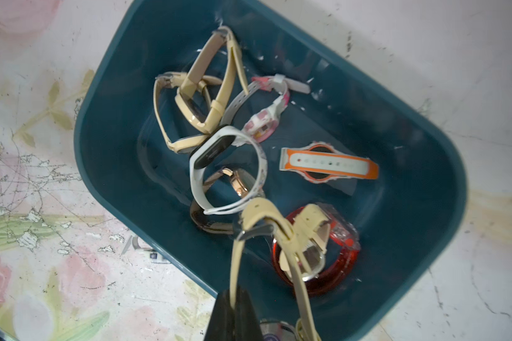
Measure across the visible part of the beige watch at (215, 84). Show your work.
True span: about 6.4 cm
Edges: (190, 123), (240, 48)
Span in pixels = sqrt((240 - 190)^2 + (123 - 48)^2) = 90 px
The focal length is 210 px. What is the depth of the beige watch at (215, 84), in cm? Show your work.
Depth = focal length * true span / span in pixels = 210 * 6.4 / 90 = 14.9 cm
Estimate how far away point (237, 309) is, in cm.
8.0
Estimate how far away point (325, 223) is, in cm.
14.7
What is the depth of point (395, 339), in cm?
19.9
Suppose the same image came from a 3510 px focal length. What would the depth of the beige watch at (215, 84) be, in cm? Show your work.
Depth = focal length * true span / span in pixels = 3510 * 6.4 / 90 = 249.6 cm
